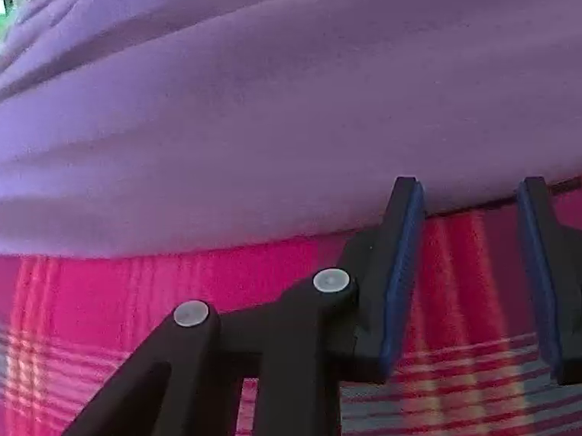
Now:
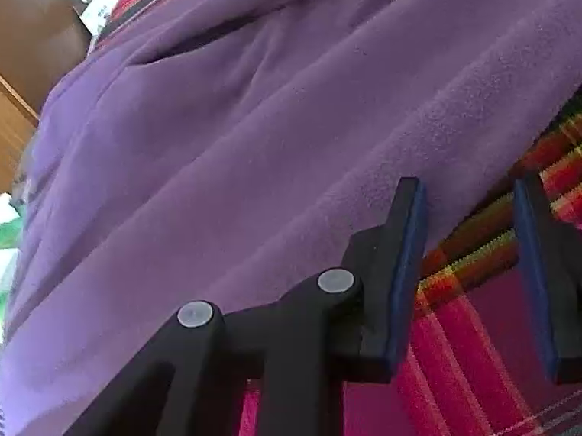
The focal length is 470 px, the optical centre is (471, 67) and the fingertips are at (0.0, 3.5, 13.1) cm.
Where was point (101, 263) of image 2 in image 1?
[102, 76]
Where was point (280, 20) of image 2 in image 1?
out of view
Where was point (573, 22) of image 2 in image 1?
out of view
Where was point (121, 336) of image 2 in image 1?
[97, 157]
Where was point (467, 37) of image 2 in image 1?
[539, 1]
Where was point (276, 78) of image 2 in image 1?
out of view
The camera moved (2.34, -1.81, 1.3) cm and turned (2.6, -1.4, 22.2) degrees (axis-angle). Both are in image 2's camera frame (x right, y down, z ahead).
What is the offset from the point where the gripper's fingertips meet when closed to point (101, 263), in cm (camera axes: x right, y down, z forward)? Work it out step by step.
In image 1: (102, 76)
Lens distortion: too large to triangulate
Depth ≈ 12.9 cm
Right of the camera ≈ -14.5 cm
Down from the camera ≈ 7.7 cm
Offset = (right, down, depth) − fingertips = (-14.5, 7.7, 12.9) − (0.0, 3.5, 13.1) = (-14.5, 4.2, -0.2) cm
Would the fingertips close on that exact spot? no
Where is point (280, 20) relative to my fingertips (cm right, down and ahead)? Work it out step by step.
In image 1: out of view, so can't triangulate
Depth ≈ 20.5 cm
Right of the camera ≈ -8.9 cm
Down from the camera ≈ -2.2 cm
Offset = (right, down, depth) − fingertips = (-8.9, -2.2, 20.5) − (0.0, 3.5, 13.1) = (-8.9, -5.7, 7.4) cm
Would the fingertips close on that exact spot? no
